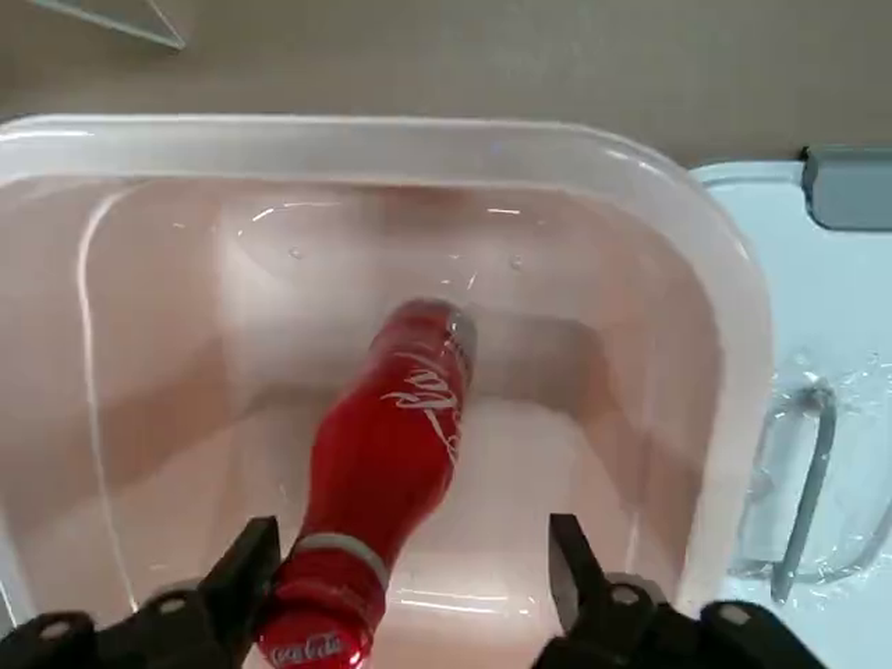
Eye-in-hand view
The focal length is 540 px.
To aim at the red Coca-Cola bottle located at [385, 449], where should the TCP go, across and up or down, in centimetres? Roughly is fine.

1 cm to the left; 2 cm up

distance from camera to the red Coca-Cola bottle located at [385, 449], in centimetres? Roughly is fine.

17 cm

